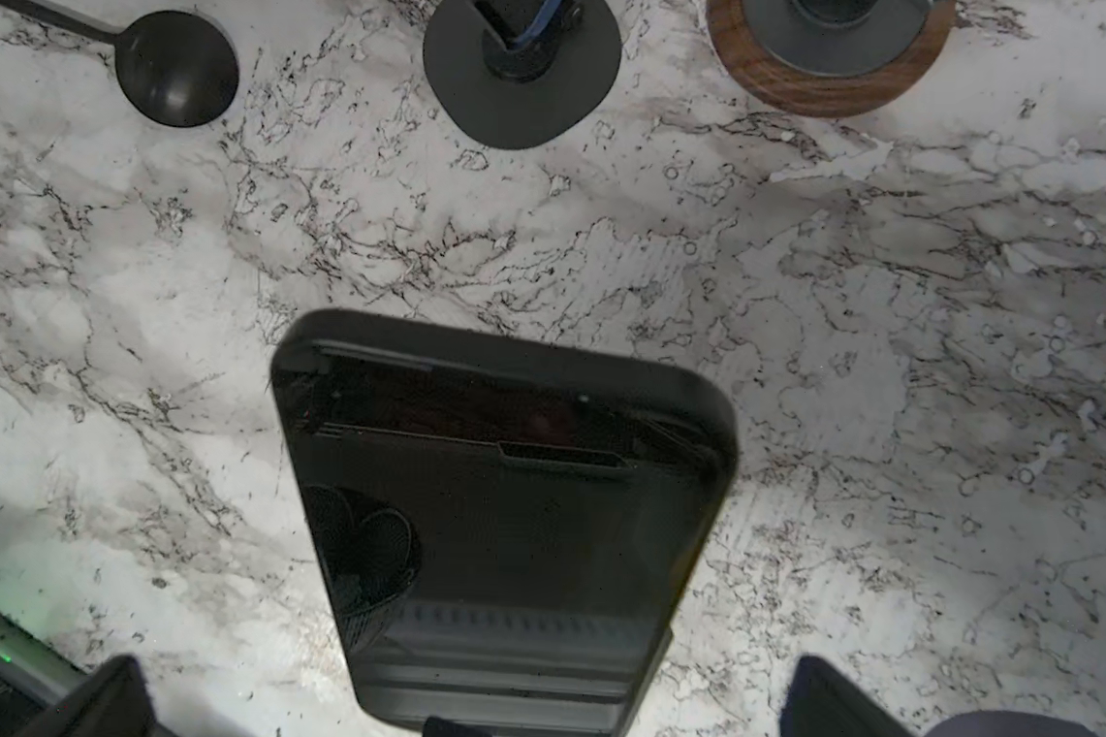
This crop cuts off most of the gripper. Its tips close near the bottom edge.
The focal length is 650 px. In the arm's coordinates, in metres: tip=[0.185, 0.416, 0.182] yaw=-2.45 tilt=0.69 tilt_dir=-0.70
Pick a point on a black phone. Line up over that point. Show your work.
Black phone: pixel (514, 476)
Spot straight below the gripper: (511, 635)
Gap right in the picture ≈ 0.005 m
Gap up in the picture ≈ 0.031 m
Picture right, in the arm's axes = (cos(yaw), sin(yaw)) = (cos(-2.45), sin(-2.45)) = (-0.770, -0.638)
Picture up, in the arm's axes = (-sin(yaw), cos(yaw)) = (0.638, -0.770)
Move = gap right · picture right + gap up · picture up = 0.005 · (-0.770, -0.638) + 0.031 · (0.638, -0.770) = (0.016, -0.027) m
Target = tip + move = (0.185, 0.416) + (0.016, -0.027) = (0.201, 0.389) m
Length of the move = √(0.016² + (-0.027)²) = 0.031 m
Already lined up (within 0.02 m)? 0.031 ≥ 0.02, so no
